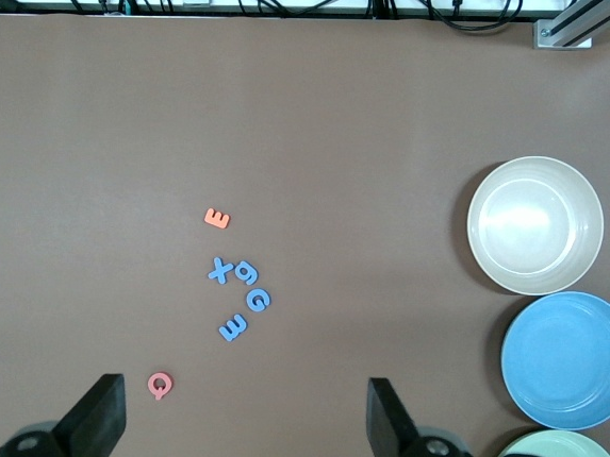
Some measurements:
lateral offset of the blue letters near [233, 327] from the gripper fingers (cm)?
Left: 4.6cm

Estimate depth: the blue letters near [233, 327]. Use cm.
59.0cm

